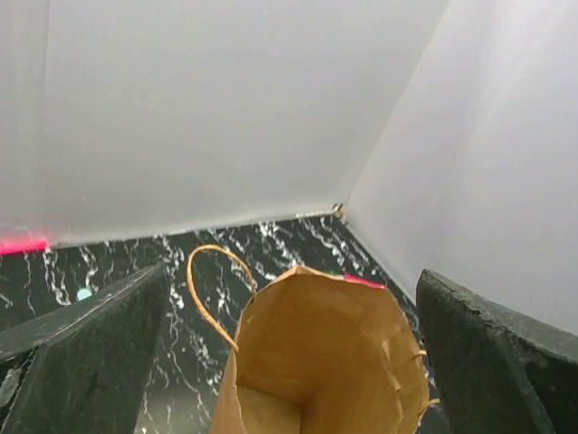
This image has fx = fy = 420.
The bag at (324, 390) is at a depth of 0.63m.
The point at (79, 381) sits 0.09m from the camera.
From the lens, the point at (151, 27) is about 0.67m away.
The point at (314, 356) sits 0.61m from the camera.
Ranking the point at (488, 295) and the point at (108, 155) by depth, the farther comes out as the point at (488, 295).
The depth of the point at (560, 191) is 0.76m.
